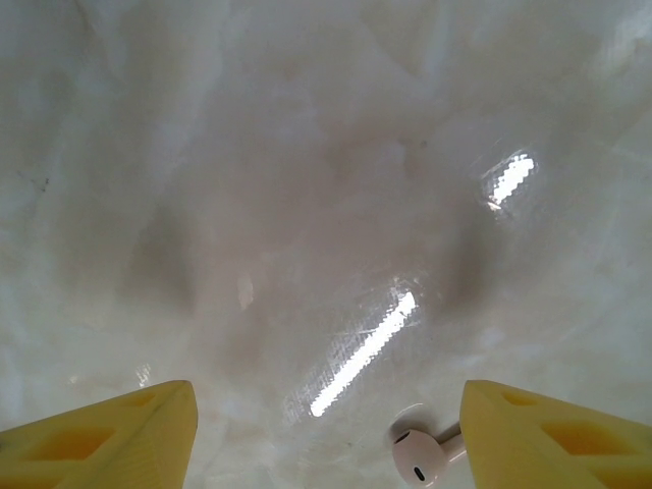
Query: Which has the larger distance to the camera, the point at <422, 333> or the point at <89, 444>? Answer in a sentence.
Result: The point at <422, 333> sits farther back.
Query: What's the difference between how far the point at <313, 446> is and how far the point at <386, 191> is from the camera (centimeters)? No need to be exact. Tell me briefly.
Result: 4 centimetres.
Query: Find the depth of the pale pink earbud at pixel <420, 457>. Use centimeters. No need to be exact. Tell me briefly.
Result: Looks like 13 centimetres.
Query: What's the distance to the point at <12, 162> from the camera position (centimeters)? No need to be exact. Tell me briefly.
Result: Looks like 9 centimetres.
Query: Determine whether the point at <252, 464> is located at a distance greater than 8 centimetres from the camera. (Y/N)
Result: Y
